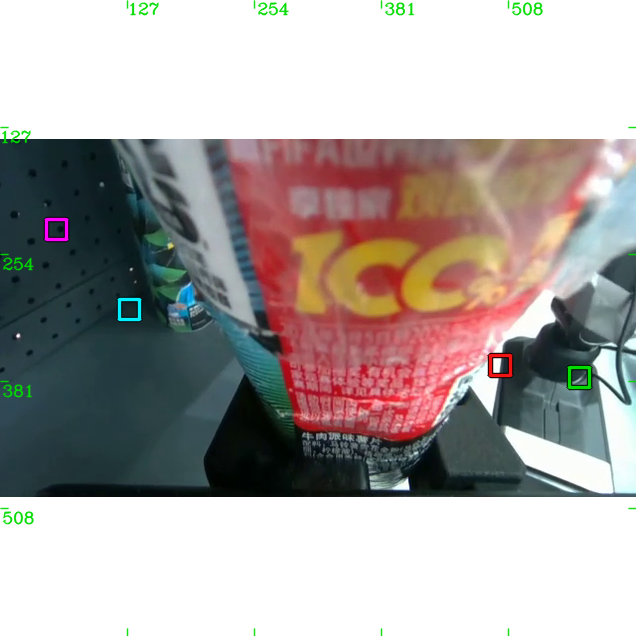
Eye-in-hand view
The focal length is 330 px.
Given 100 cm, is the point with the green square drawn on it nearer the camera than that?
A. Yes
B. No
A
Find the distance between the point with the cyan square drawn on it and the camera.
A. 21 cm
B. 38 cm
B
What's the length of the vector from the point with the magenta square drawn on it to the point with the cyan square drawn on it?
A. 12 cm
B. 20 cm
A
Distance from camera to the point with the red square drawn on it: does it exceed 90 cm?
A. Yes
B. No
B
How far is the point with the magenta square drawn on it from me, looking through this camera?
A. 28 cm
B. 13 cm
A
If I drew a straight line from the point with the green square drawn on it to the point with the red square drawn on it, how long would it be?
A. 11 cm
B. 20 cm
A
